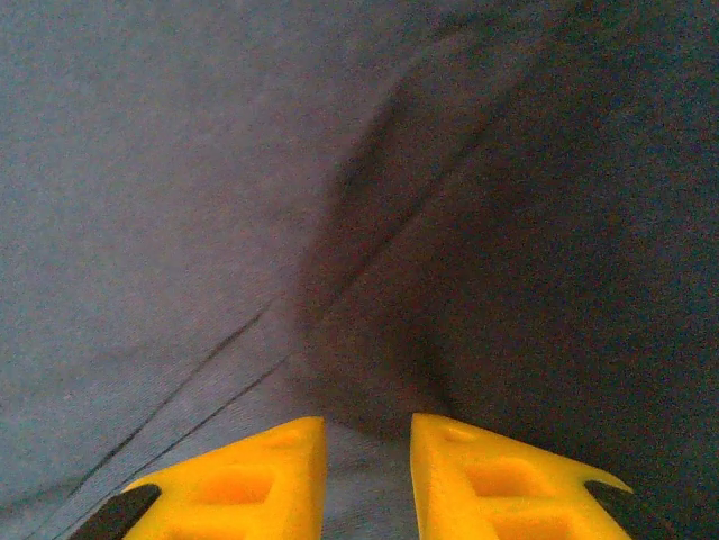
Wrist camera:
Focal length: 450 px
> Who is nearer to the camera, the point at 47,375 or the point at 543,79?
point at 543,79
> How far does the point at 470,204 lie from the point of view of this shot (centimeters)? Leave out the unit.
8.7
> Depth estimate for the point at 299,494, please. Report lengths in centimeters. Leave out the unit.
6.3
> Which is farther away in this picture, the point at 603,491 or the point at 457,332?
point at 457,332
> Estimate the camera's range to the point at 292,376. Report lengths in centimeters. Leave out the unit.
11.2
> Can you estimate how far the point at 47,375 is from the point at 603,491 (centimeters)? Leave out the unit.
18.5
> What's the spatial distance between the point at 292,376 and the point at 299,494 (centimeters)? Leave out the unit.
5.0
